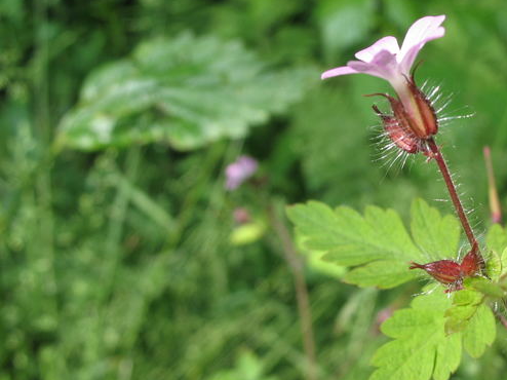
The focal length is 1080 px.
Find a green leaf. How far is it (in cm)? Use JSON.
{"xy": [179, 95], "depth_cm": 26.5}
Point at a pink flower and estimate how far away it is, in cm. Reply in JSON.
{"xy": [399, 76], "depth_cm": 14.3}
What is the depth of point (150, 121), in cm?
25.8
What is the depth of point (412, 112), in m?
0.141
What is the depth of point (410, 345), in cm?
13.7
